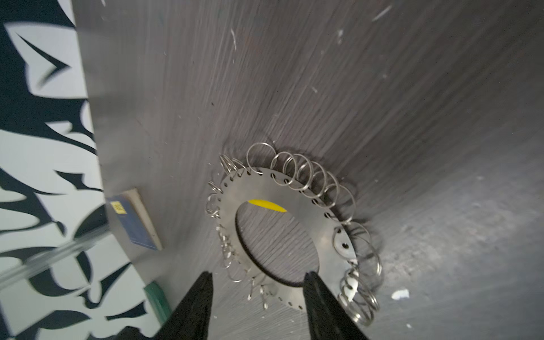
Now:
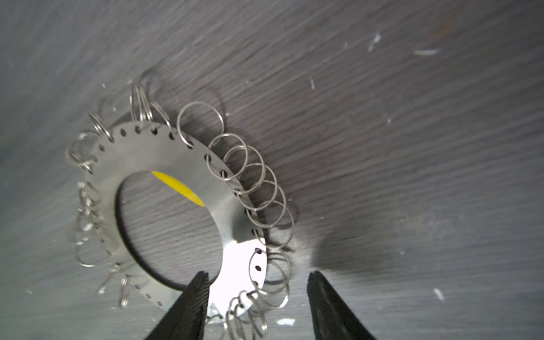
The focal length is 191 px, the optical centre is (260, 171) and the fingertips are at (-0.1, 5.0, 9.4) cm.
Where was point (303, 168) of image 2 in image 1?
[339, 148]
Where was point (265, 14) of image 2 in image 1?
[267, 71]
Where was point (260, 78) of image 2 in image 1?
[282, 108]
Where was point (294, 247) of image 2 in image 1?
[368, 216]
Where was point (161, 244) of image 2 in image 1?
[273, 252]
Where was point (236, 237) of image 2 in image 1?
[317, 225]
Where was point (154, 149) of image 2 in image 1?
[243, 186]
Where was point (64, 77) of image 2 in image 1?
[193, 169]
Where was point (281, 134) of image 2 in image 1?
[312, 134]
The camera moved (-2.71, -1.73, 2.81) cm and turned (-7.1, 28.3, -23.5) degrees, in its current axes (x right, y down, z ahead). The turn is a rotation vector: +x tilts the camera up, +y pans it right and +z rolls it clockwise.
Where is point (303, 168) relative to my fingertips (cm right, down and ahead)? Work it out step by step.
Match in image 1: (339, 148)
Lens distortion: small
With the camera's turn undone = (339, 148) rotated by (7.1, -28.3, 23.5) degrees = (250, 139)
Parallax in x = 250 - 303 = -53 px
Pixels from centre = 250 - 260 = -10 px
Depth = (focal length * move right - pixels from centre * move ahead) / parallax = (191 * (-2.71) - (-10) * 2.81) / (-53) = (-517.61 - (-28.1)) / (-53) = -489.51 / (-53) = 9.2 cm
Right of the camera = (x - centre x) * depth / focal length = (303 - 260) * 9.2 / 191 = 2.1 cm
Down from the camera = (y - centre y) * depth / focal length = (168 - 171) * 9.2 / 191 = -0.1 cm
Offset = (right, down, depth) - fingertips = (2.1, -0.1, 9.2) - (-0.1, 5.0, 9.4) = (2.2, -5.1, -0.2) cm
Would closing now pinch that exact spot? no
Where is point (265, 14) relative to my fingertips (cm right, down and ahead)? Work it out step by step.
Match in image 1: (267, 71)
Lens distortion: small
With the camera's turn undone = (267, 71) rotated by (7.1, -28.3, 23.5) degrees = (219, 25)
Parallax in x = 219 - 265 = -46 px
Pixels from centre = 219 - 260 = -41 px
Depth = (focal length * move right - pixels from centre * move ahead) / parallax = (191 * (-2.71) - (-41) * 2.81) / (-46) = (-517.61 - (-115.21)) / (-46) = -402.4 / (-46) = 8.7 cm
Right of the camera ≈ 0.2 cm
Down from the camera ≈ -6.8 cm
Offset = (right, down, depth) - fingertips = (0.2, -6.8, 8.7) - (-0.1, 5.0, 9.4) = (0.3, -11.8, -0.7) cm
Would closing now pinch that exact spot? no
